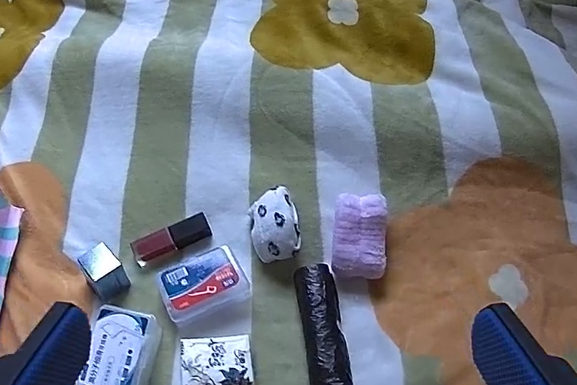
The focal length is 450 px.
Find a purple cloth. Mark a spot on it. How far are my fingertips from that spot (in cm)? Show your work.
Where the fingertips would meet: at (279, 301), depth ≈ 12.9 cm
Purple cloth: at (360, 236), depth ≈ 42.7 cm
Forward = object depth − fingertip depth = 42.7 − 12.9 = 29.8 cm
Right of the fingertips ≈ 8.0 cm
Down from the fingertips ≈ 2.1 cm
Total distance = √(forward² + right² + down²) = √(29.8² + 8.0² + 2.1²) = 30.9 cm
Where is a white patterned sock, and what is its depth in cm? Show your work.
Position in the image: (277, 225)
Edge pixels: (267, 191), (280, 260)
Apparent span = √((280 − 267)² + (260 − 191)²) = 70 px
True span ≈ 7.0 cm
Depth = focal length × true span / apparent span = 450 × 7.0 / 70 = 45.0 cm
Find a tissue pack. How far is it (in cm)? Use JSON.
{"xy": [218, 363], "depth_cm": 37.4}
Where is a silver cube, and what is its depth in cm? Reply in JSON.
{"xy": [105, 270], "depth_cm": 41.4}
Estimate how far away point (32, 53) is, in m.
0.58
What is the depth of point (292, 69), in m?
0.54
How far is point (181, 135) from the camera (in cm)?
51.6
